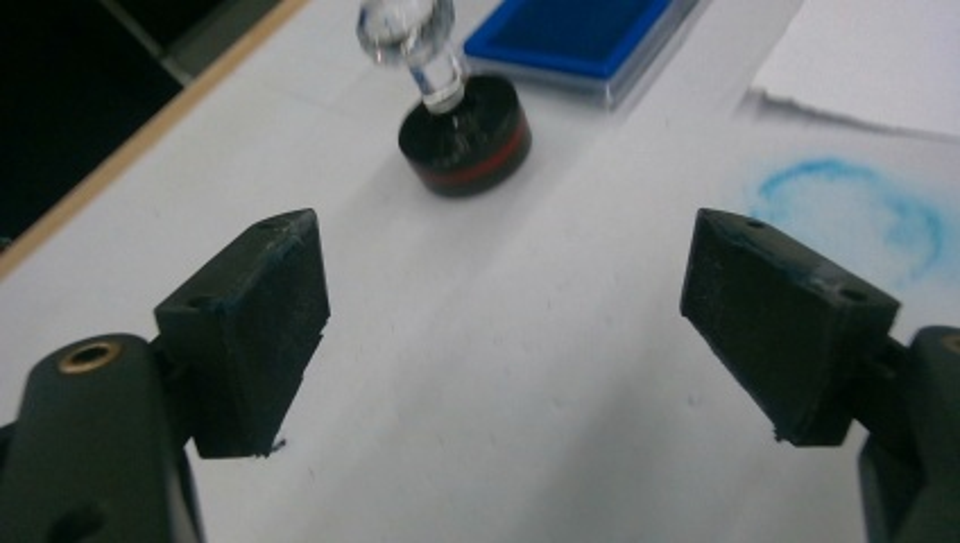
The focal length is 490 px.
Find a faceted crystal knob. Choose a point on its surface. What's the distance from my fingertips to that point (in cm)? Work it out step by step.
Where the fingertips would meet: pixel (502, 251), depth ≈ 10.8 cm
Faceted crystal knob: pixel (404, 28), depth ≈ 15.8 cm
Forward = object depth - fingertip depth = 15.8 - 10.8 = 5.0 cm
Right of the fingertips ≈ -2.9 cm
Down from the fingertips ≈ -7.4 cm
Straight-line distance = √(forward² + right² + down²) = √(5.0² + (-2.9)² + (-7.4)²) = 9.4 cm
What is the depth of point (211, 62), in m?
1.464
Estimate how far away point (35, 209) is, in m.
1.335
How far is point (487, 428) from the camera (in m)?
0.150
